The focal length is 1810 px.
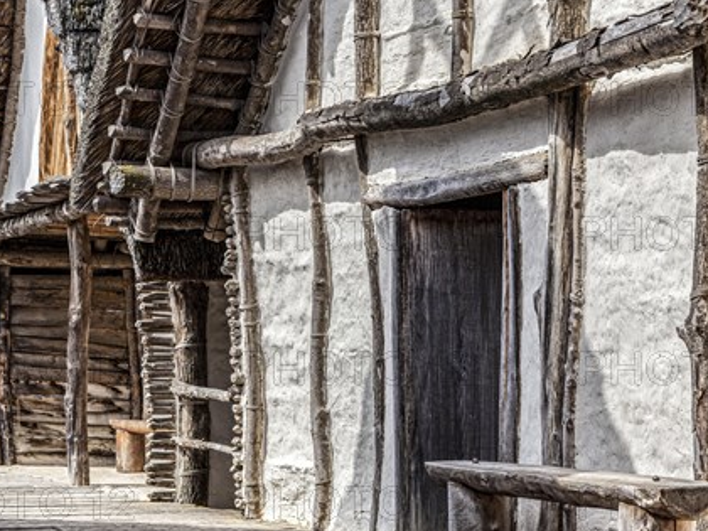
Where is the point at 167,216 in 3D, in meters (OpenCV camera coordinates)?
(-1.22, -0.32, 11.89)

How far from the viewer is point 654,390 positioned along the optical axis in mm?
7374

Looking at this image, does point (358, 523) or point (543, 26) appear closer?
point (543, 26)

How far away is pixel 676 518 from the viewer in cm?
657

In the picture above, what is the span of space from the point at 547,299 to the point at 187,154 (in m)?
3.90

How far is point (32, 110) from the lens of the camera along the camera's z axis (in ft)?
52.3

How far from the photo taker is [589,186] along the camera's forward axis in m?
7.91

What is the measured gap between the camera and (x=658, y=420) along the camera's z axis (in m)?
7.36

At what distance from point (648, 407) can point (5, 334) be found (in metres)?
11.2

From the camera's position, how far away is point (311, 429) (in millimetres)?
10528

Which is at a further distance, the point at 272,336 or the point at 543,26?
the point at 272,336

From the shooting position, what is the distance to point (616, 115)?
7.71m

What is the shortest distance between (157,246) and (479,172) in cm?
377

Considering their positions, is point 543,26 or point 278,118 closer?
point 543,26

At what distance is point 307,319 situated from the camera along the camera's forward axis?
10.6 m

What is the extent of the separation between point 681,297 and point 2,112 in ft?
34.7

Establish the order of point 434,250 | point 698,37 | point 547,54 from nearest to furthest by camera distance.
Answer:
point 698,37
point 547,54
point 434,250

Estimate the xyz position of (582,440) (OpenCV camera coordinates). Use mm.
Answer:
(1005, 772, 7918)

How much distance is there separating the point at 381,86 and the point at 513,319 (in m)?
1.89

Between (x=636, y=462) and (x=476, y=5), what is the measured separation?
104 inches

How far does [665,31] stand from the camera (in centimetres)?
687

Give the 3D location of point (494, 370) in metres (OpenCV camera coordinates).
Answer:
(0.76, 0.56, 9.67)

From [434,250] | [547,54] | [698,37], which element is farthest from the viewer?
[434,250]
